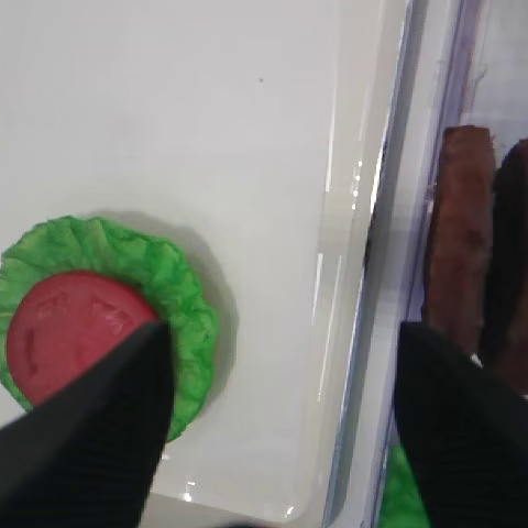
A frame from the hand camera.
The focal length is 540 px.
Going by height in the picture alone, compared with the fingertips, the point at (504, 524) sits lower.
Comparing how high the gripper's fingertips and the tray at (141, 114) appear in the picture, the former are lower.
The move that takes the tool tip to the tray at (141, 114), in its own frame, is 70 millimetres to the left, 30 millimetres up and 169 millimetres forward.
